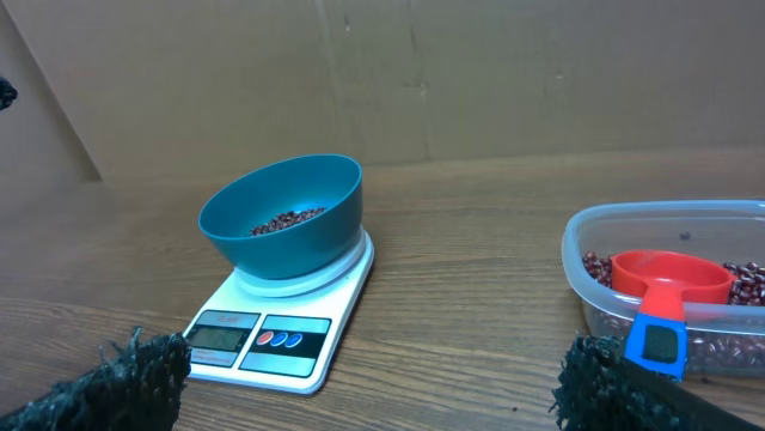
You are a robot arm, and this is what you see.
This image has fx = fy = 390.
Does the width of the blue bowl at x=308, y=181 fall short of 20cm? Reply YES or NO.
YES
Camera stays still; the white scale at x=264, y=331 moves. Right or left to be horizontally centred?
right
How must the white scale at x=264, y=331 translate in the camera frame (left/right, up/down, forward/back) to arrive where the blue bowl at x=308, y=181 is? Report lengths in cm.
1.7cm right, 14.3cm up and 12.3cm forward
